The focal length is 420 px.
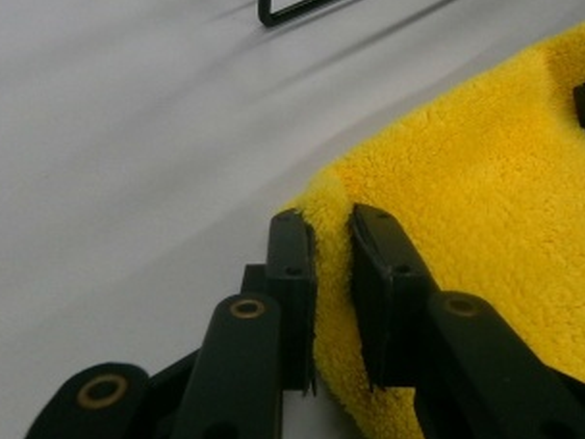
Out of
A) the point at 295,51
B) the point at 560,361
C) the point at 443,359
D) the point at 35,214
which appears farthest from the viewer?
the point at 295,51

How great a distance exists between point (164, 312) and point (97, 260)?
0.076 feet

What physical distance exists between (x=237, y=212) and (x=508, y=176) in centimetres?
7.4

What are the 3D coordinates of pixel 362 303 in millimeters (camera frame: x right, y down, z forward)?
(14, 17, 84)

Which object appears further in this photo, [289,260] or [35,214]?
[35,214]

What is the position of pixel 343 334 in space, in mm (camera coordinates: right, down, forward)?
(11, 24, 87)

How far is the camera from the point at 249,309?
6.8 centimetres

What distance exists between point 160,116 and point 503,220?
0.10 metres

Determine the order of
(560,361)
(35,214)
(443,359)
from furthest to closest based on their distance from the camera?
(35,214) → (560,361) → (443,359)

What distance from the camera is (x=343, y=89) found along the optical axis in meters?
0.15

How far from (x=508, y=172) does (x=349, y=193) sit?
45 mm

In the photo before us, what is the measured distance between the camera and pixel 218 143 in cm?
13.1

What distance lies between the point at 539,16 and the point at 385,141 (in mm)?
136

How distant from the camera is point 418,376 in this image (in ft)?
0.24

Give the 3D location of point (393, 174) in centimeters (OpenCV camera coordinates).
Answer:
(2.4, -1.1, 10.1)

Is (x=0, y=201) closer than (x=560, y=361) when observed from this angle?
No

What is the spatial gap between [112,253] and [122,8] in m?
0.10

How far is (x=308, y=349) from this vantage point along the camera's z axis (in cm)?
7.7

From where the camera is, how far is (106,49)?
0.14m

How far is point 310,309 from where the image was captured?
0.07m

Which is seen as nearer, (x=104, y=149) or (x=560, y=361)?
(x=560, y=361)

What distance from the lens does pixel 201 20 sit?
0.15 meters

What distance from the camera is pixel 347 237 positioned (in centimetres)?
9.2
